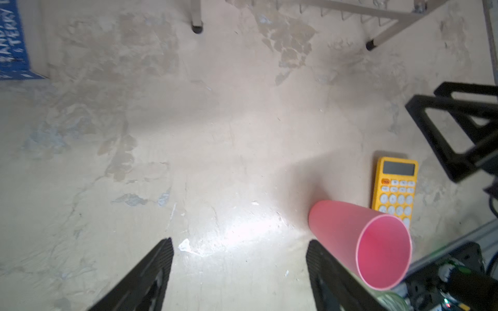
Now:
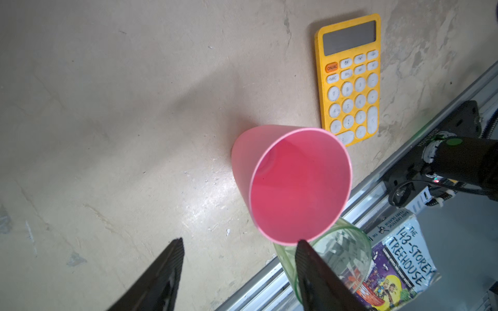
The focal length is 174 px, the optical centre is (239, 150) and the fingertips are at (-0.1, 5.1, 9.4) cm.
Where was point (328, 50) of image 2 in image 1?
[385, 170]
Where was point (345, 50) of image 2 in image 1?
[395, 174]
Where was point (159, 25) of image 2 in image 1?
[297, 123]
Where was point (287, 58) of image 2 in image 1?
[358, 165]
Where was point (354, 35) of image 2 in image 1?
[402, 168]
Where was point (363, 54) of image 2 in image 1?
[405, 181]
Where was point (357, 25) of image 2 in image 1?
[404, 163]
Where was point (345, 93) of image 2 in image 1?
[390, 201]
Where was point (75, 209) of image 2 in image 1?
[205, 207]
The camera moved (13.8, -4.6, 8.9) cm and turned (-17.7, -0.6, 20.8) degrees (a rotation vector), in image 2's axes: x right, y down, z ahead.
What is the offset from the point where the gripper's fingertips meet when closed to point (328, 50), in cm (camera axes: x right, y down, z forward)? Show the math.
In image 1: (385, 170)
Lens distortion: small
With the camera's turn undone = (385, 170) rotated by (17.7, 0.6, -20.8) degrees = (385, 59)
Shift in x = 385 − 328 = 57 px
Pixels from centre = 385 − 239 = 146 px
Depth = (focal length × move right − pixels from centre × move ahead) / shift = (174 × 13.8 − 146 × 8.9) / 57 = (2401.2 − 1299.4) / 57 = 1101.8 / 57 = 19.3 cm
Right of the camera ≈ 10.0 cm
Down from the camera ≈ -10.4 cm
From the fingertips = (right, down, depth) − fingertips = (10.0, -10.4, 19.3) − (-0.1, 5.1, 9.4) = (10.1, -15.5, 9.9) cm
Between the fingers? no
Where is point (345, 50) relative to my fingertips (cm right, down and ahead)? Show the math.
In image 1: (395, 174)
Lens distortion: small
With the camera's turn undone = (395, 174) rotated by (17.7, 0.6, -20.8) degrees = (396, 59)
Shift in x = 396 − 345 = 51 px
Pixels from centre = 396 − 239 = 157 px
Depth = (focal length × move right − pixels from centre × move ahead) / shift = (174 × 13.8 − 157 × 8.9) / 51 = (2401.2 − 1397.3) / 51 = 1003.9 / 51 = 19.7 cm
Right of the camera ≈ 12.2 cm
Down from the camera ≈ -10.7 cm
From the fingertips = (right, down, depth) − fingertips = (12.2, -10.7, 19.7) − (-0.1, 5.1, 9.4) = (12.3, -15.8, 10.3) cm
Between the fingers? no
